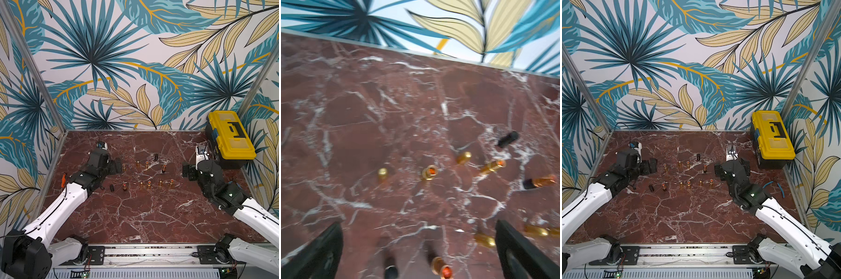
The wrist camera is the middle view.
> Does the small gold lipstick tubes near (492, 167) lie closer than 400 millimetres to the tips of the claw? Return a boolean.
True
